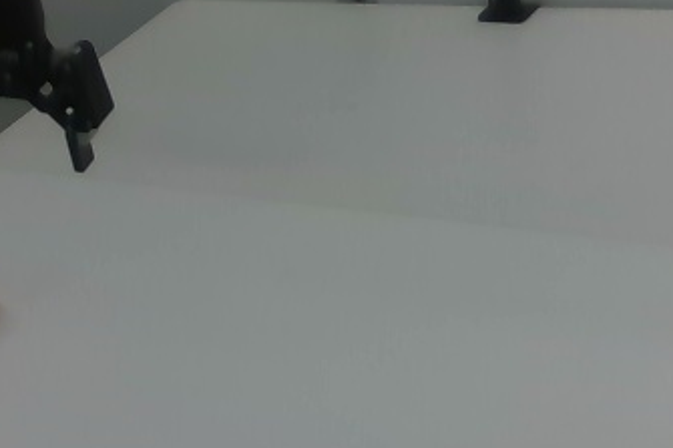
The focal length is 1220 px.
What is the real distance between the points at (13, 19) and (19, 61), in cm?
4.2
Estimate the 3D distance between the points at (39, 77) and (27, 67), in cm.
1.1
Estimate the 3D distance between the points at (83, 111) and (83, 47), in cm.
4.6
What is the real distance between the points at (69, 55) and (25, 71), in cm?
4.1
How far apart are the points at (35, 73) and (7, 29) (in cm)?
4.5
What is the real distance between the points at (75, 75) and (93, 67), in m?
0.02
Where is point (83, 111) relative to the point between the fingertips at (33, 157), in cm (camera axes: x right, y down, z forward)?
4.9, -2.8, -6.8
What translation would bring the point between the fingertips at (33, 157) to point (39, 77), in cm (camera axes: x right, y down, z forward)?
1.7, -5.2, -7.1
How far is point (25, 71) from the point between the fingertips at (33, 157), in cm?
9.2
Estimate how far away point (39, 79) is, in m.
0.88
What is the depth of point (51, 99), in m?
0.89
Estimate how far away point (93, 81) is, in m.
0.88
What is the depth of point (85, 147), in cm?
91.6
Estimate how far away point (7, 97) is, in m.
0.91
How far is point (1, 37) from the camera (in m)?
0.85
